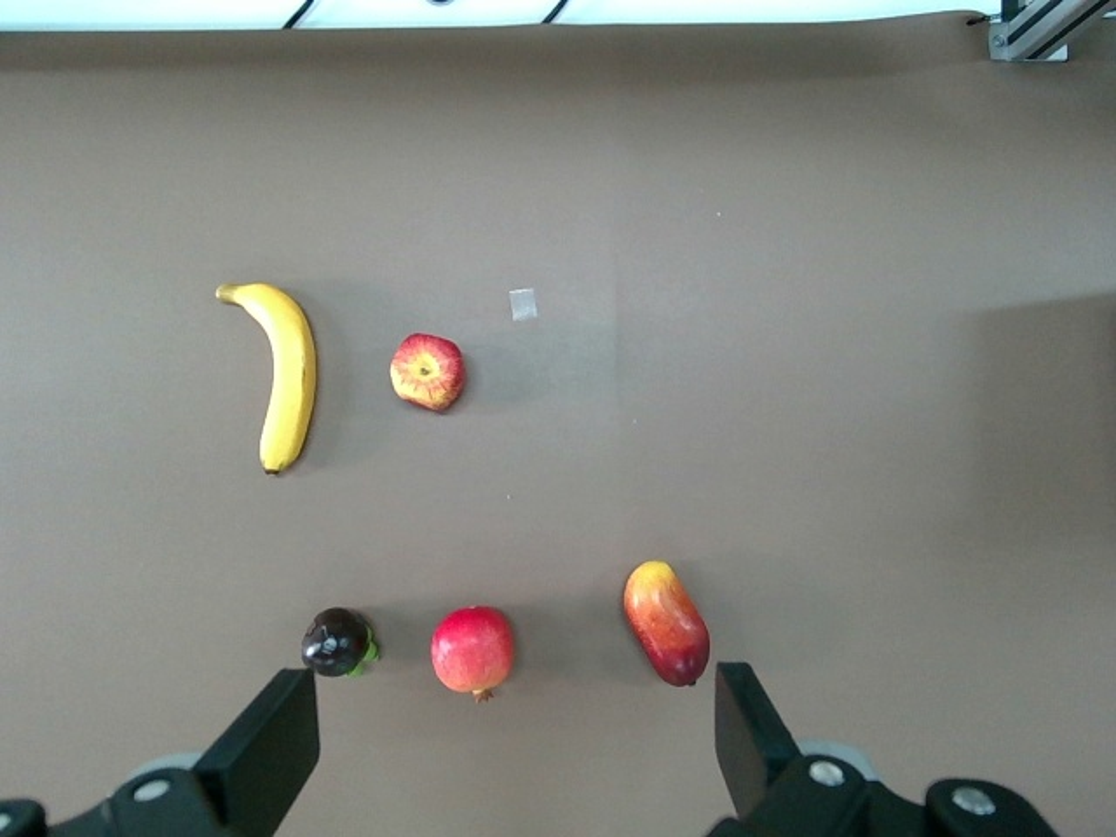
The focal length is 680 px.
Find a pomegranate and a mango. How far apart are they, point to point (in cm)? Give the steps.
Pomegranate: at (471, 649), depth ≈ 61.1 cm
Mango: at (668, 625), depth ≈ 62.3 cm
Difference in the image plane ≈ 18.1 cm
Depth difference = 62.3 - 61.1 = 1.2 cm
Straight-line distance = √(difference in the image plane² + depth difference²) = √(18.1² + 1.2²) = 18.1 cm
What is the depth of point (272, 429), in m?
0.643
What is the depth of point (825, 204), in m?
0.677
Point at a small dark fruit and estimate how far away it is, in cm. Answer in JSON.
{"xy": [337, 642], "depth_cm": 62.4}
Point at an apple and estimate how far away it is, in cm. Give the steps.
Pixel: (429, 372)
Opposite edges: (391, 361), (464, 382)
Apparent size = √((464 - 391)² + (382 - 361)²) = 76 px
Actual size ≈ 6.9 cm
Depth = focal length × actual size / apparent size = 680 × 6.9 / 76 = 61.7 cm
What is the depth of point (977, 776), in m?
0.683
